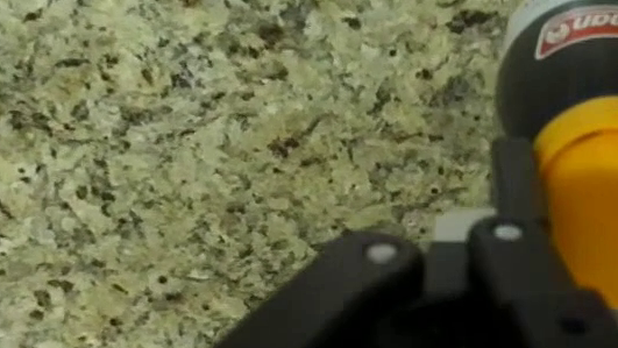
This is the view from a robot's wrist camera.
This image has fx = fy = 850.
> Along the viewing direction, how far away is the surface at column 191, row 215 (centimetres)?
40.2 cm
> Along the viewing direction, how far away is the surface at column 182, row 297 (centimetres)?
43.1 cm
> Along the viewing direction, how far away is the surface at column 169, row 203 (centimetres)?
39.9 cm
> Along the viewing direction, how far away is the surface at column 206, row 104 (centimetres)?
36.7 cm
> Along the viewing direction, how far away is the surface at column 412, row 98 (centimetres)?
35.5 cm
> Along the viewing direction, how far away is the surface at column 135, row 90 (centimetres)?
36.7 cm
